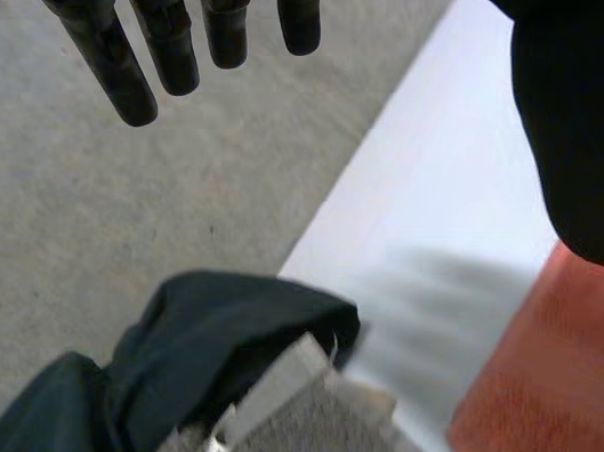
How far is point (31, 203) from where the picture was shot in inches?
19.00

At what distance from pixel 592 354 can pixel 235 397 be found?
167mm

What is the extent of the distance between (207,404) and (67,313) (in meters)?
0.344

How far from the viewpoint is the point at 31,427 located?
0.235 m

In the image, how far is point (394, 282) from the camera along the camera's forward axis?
0.324 meters

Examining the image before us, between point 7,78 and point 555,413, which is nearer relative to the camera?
point 555,413

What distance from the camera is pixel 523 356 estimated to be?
0.649 ft

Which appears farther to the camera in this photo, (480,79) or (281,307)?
(480,79)

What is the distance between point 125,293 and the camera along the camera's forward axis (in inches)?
20.42

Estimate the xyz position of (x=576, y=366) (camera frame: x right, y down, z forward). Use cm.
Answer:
(11.0, 5.7, 17.6)

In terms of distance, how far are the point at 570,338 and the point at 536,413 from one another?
3.5 cm

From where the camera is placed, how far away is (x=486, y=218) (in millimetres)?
276

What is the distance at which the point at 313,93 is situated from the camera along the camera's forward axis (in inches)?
22.41

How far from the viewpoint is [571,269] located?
20.1 cm

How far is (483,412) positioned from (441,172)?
206 mm

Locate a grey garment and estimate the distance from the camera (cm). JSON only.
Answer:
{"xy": [290, 437], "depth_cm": 19.3}

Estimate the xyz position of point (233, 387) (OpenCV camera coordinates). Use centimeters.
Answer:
(-3.6, 8.5, 23.7)
